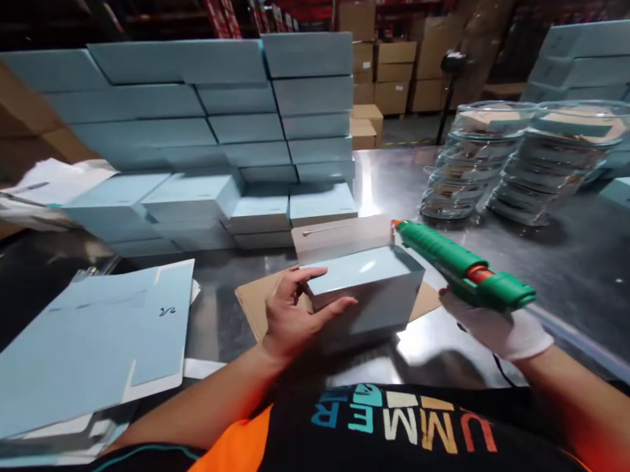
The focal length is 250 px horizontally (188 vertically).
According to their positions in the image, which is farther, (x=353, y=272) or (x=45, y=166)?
(x=45, y=166)

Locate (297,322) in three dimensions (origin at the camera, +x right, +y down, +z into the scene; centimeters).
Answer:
(-1.8, 12.3, 26.9)

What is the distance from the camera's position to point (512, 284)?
18.3 cm

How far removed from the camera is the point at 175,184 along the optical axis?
21.98 inches

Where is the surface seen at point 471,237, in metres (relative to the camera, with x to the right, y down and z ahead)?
(0.400, 0.005, 0.607)

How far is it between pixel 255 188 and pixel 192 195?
0.560 ft

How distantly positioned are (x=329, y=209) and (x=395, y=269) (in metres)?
0.268

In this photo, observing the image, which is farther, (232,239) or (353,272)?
(232,239)

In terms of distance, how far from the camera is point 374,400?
0.237m

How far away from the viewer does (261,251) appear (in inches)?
27.32

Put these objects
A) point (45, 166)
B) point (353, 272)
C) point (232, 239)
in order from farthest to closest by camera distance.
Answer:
1. point (45, 166)
2. point (232, 239)
3. point (353, 272)

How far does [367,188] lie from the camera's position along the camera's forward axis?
4010 mm

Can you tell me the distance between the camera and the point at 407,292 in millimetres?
296

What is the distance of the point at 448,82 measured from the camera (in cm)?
185.9

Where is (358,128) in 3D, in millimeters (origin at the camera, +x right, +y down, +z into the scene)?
(318, -1022, 1824)

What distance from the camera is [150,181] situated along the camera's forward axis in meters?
0.591

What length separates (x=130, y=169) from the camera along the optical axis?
662 millimetres

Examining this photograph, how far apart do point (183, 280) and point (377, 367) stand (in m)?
0.398

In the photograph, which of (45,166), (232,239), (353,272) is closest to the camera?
(353,272)

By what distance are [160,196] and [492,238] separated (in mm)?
742

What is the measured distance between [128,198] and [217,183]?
0.163m

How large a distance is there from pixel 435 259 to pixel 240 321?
44.0 cm
